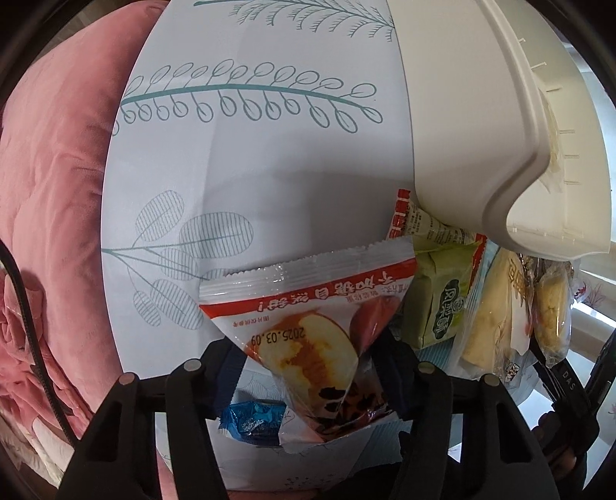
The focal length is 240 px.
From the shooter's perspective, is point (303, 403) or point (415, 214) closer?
point (303, 403)

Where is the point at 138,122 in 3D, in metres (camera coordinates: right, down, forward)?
(-0.094, -0.078, 0.090)

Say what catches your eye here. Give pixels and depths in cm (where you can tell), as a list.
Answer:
- green packet [439,295]: 10.8 cm
- white bin [481,127]: 6.0 cm
- pink blanket [50,192]
- blue candy [254,419]: 12.4 cm
- patterned tablecloth [250,153]: 10.7 cm
- red-and-clear bread packet [308,327]

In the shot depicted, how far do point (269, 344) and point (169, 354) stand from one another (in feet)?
0.283

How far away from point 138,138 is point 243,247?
0.089 meters

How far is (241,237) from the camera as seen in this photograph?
4.54 inches

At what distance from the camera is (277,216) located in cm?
11.6

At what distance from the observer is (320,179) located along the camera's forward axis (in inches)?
4.55

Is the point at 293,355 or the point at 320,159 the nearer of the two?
the point at 293,355

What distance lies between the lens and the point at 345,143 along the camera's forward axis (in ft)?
0.371

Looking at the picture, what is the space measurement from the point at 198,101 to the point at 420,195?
13.2 cm

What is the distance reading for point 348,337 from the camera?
0.274ft

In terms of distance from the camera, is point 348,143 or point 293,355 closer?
point 293,355

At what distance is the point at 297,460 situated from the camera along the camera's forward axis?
0.164m

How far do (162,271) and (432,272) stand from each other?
139 mm

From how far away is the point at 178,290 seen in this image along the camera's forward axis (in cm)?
11.5

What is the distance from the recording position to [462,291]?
0.111 metres

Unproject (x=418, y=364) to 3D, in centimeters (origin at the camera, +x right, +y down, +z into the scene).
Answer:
(4.1, 3.8, 7.4)
